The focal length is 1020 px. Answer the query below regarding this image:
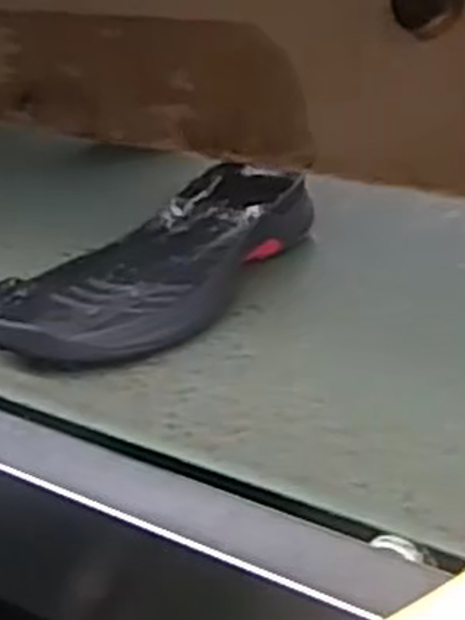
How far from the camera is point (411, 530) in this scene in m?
0.46

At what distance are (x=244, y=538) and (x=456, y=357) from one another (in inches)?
8.87

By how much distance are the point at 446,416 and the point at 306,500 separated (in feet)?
0.38

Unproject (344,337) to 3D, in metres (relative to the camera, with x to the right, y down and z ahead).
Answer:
(0.070, 0.018, 0.649)

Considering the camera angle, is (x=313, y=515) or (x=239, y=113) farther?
(x=313, y=515)

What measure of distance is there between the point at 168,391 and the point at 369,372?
4.72 inches

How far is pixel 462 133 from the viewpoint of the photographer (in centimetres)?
18.7

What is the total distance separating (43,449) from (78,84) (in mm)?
323

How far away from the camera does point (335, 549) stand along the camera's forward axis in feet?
1.46

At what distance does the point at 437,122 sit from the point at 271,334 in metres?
0.47

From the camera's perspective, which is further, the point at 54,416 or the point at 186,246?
the point at 186,246

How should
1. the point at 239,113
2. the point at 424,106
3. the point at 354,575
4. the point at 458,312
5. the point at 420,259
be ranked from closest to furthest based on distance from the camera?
the point at 424,106 < the point at 239,113 < the point at 354,575 < the point at 458,312 < the point at 420,259

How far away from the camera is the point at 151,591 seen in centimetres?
72.7

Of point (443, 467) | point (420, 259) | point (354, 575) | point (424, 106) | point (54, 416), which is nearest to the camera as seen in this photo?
point (424, 106)

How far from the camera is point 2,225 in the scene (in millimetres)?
861

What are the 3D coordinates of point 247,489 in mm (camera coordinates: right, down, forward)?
(8, 87, 489)

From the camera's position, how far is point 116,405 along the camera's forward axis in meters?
0.57

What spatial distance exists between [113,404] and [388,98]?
40.4 centimetres

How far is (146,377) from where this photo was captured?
1.987ft

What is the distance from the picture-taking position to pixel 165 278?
0.68 metres

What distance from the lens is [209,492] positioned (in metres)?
0.49

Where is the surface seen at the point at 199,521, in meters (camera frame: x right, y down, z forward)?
(-0.015, 0.097, 0.461)

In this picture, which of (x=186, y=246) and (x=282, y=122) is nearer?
(x=282, y=122)
